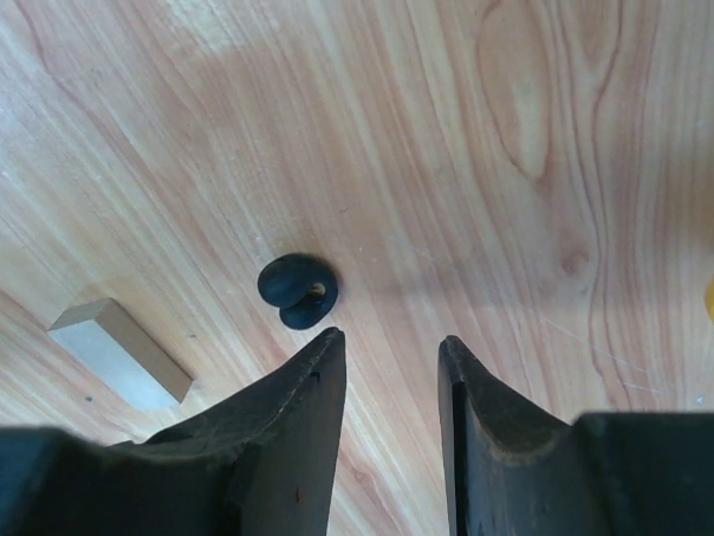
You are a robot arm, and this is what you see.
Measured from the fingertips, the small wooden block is 109 mm away.
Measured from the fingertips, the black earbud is 34 mm away.
